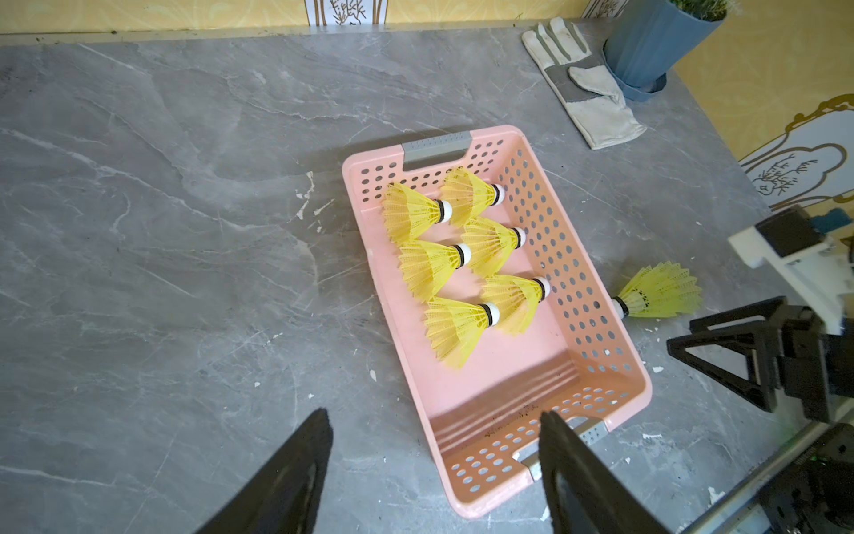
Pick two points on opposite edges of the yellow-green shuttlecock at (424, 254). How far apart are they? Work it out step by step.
True size ~ 5.4 cm
Edge pixels: (411, 241), (448, 278)
Apparent size = sqrt((448 - 411)**2 + (278 - 241)**2) = 52 px
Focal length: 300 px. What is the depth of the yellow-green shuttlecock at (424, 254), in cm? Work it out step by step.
Depth = focal length * true size / apparent size = 300 * 5.4 / 52 = 31.2 cm
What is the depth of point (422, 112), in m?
0.426
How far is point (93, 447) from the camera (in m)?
0.240
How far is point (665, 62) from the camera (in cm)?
49.1
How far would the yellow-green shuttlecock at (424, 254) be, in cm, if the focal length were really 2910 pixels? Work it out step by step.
Depth = focal length * true size / apparent size = 2910 * 5.4 / 52 = 302.2 cm
